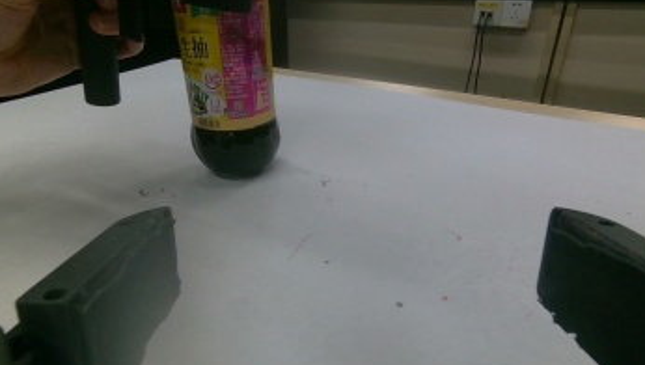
The spot at [332, 40] appears at a camera distance of 167.4 cm.
In this image, the depth of the spot at [23, 140] is roughly 39.9 cm.
The depth of the spot at [550, 25] is 128.6 cm.
A string stretched from the spot at [288, 241] to the spot at [431, 15] would measure 142.0 cm.
The distance from the camera to the spot at [21, 358] comes out to 5.6 cm.
